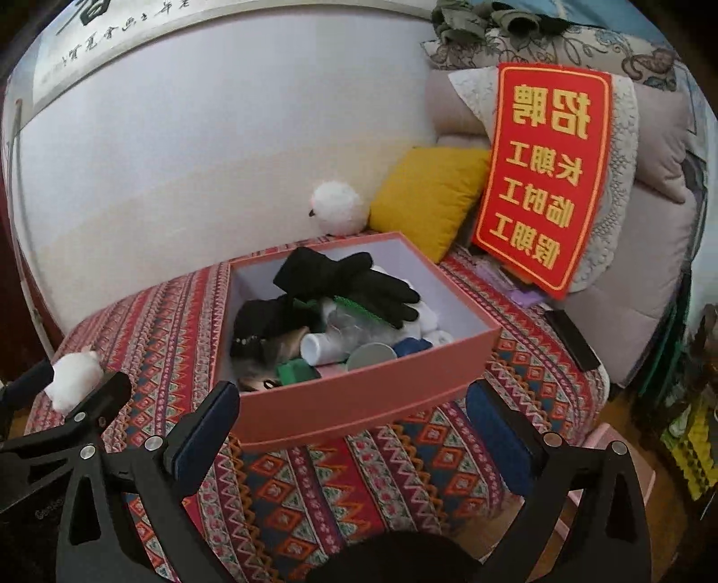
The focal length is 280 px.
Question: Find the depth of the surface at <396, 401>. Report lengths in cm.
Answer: 32.7 centimetres.

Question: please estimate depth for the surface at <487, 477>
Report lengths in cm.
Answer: 27.4 centimetres.

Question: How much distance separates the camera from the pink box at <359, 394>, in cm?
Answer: 29.5 centimetres.

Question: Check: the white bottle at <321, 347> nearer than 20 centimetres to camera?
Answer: No.

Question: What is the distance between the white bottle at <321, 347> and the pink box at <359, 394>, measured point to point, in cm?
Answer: 9.9 centimetres.

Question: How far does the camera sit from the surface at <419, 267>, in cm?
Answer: 47.9 centimetres.

